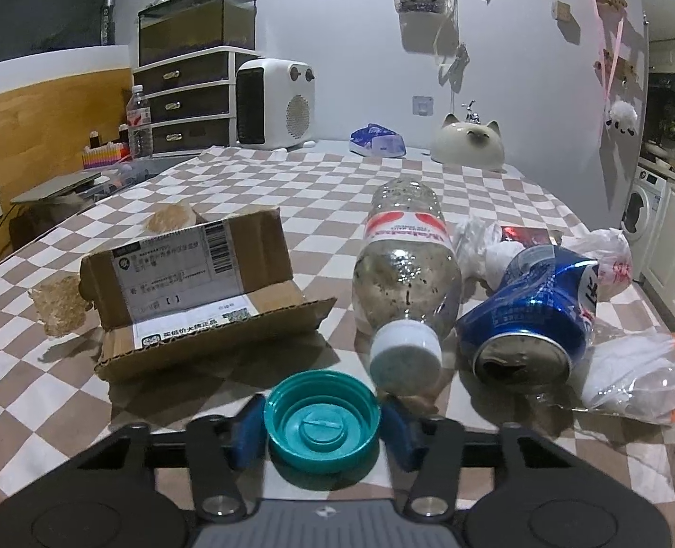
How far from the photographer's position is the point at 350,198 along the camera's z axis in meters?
0.475

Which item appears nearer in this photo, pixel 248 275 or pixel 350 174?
pixel 248 275

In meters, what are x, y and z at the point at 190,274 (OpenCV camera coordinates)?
(-0.091, -0.001, 0.208)

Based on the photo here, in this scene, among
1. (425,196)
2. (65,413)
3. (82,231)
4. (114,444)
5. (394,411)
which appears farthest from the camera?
(82,231)

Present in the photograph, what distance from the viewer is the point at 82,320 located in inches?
7.95

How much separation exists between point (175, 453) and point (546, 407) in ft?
0.614

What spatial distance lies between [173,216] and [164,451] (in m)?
0.187

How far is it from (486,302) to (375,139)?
25.99 inches

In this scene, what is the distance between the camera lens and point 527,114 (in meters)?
0.821

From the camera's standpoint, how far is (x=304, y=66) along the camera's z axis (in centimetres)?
77.1

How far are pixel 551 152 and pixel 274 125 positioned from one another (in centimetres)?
75.6

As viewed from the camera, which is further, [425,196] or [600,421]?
[425,196]

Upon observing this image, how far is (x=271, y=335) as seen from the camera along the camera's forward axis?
0.650 ft

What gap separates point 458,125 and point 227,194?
54.7cm

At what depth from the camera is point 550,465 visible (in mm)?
68

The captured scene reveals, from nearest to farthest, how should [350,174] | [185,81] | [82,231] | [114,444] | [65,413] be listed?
[114,444] < [65,413] < [82,231] < [350,174] < [185,81]

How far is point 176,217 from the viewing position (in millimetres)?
231

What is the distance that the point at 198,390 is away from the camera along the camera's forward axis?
17.4cm

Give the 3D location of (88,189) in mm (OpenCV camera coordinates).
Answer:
(-567, -218, 655)

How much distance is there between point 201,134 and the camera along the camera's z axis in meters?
0.859

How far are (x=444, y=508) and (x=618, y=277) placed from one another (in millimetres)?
243

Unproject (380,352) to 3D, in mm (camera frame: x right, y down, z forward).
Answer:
(19, 34, 149)

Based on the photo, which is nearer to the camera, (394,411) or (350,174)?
(394,411)
